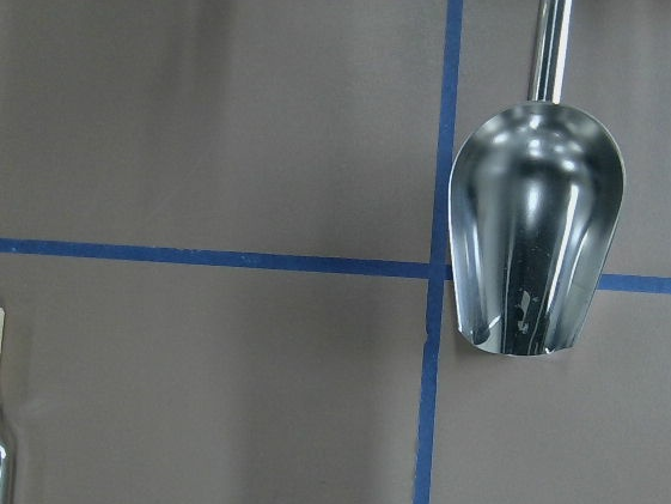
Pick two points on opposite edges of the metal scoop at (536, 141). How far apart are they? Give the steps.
Real size ≈ 21.2 cm
Endpoints: (536, 23), (536, 354)
Apparent size = 354 - 23 = 331 px
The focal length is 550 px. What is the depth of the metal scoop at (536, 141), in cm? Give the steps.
Distance = focal length * real size / apparent size = 550 * 21.2 / 331 = 35.2 cm
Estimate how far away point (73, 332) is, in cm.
37.1
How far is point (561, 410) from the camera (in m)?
0.342
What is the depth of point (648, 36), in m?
0.350
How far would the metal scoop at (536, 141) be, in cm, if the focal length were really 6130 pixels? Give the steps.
Distance = focal length * real size / apparent size = 6130 * 21.2 / 331 = 392.6 cm
